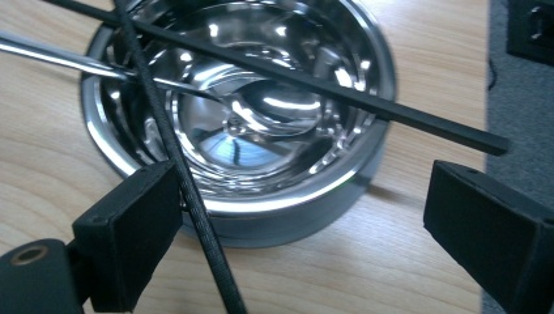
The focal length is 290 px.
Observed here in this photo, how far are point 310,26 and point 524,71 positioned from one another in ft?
4.029

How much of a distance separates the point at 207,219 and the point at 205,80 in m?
0.101

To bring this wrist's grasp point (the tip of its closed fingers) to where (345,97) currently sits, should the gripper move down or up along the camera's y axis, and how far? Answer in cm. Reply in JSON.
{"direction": "up", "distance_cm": 3.0}

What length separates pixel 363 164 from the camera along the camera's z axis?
0.110m

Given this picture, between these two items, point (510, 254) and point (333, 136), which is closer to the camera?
point (510, 254)

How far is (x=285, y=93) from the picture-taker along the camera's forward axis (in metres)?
0.155

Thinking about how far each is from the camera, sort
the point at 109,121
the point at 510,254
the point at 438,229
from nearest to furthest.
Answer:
the point at 510,254, the point at 438,229, the point at 109,121

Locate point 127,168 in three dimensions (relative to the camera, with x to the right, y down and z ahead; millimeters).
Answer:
(-55, 4, 105)

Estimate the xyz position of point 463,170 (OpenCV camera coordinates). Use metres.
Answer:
(0.054, 0.004, 0.081)

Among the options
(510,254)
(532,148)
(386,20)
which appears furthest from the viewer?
(532,148)

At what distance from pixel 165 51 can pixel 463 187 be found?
14.7cm

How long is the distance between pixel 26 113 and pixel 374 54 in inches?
7.77

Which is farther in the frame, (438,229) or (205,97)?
(205,97)

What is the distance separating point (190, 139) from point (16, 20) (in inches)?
6.26

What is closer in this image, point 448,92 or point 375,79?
point 375,79

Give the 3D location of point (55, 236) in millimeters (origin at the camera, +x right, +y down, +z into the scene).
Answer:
(-111, 40, 142)

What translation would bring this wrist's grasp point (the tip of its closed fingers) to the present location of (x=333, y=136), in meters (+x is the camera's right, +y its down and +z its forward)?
(0.019, -0.016, 0.028)

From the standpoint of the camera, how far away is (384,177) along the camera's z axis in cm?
16.1

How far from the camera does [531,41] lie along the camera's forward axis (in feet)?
3.389

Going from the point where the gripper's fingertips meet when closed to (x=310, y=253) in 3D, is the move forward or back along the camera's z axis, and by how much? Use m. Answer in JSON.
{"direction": "forward", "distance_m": 0.031}

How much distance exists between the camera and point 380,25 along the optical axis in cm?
20.4

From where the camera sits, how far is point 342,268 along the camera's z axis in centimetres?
14.1

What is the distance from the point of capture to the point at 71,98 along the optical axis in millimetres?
172

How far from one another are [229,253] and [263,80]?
0.094 meters

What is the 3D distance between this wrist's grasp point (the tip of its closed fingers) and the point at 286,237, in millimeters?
46

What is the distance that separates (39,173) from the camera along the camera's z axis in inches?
6.04

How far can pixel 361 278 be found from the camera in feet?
0.460
